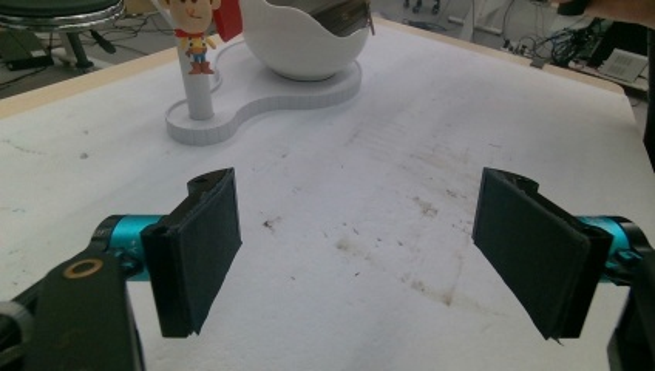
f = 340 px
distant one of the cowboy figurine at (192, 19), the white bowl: The white bowl
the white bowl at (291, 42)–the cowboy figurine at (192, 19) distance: 114 millimetres
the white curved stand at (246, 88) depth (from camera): 329 millimetres
